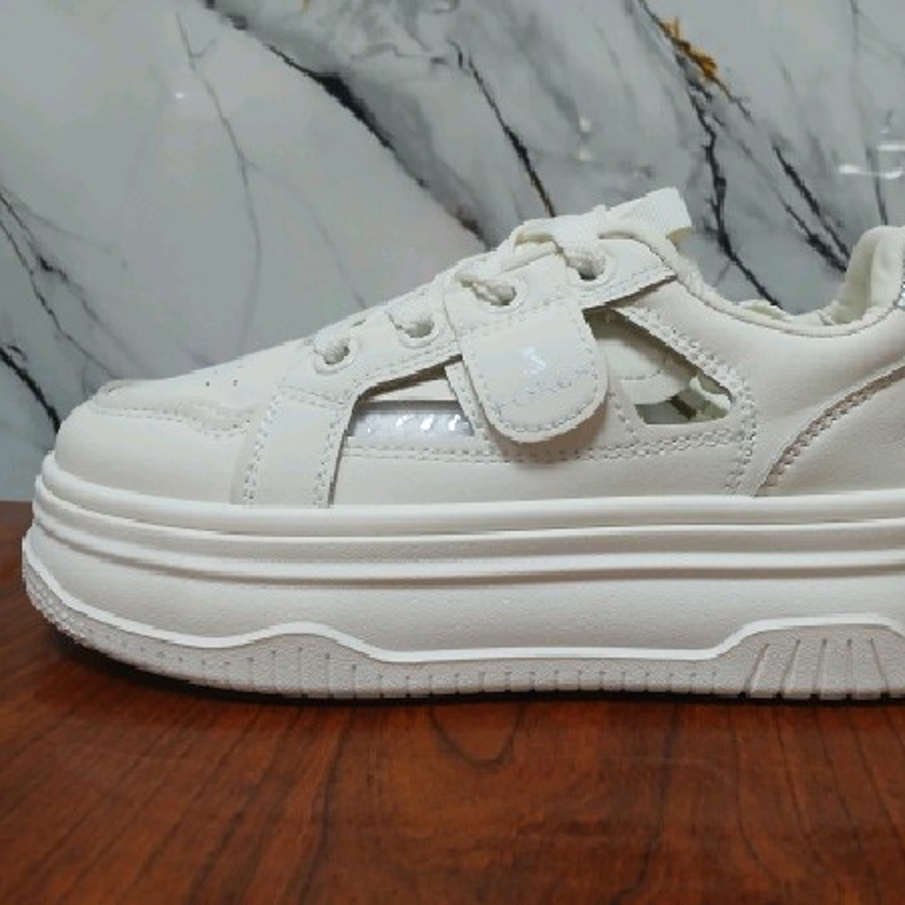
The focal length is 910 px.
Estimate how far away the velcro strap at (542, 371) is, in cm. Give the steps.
Edge pixels: (476, 395), (599, 348)
Real span: about 3.2 cm
Span in the image = sqrt((599 - 476)^2 + (395 - 348)^2) = 132 px
Distance = focal length * real span / span in the image = 910 * 3.2 / 132 = 22.1 cm
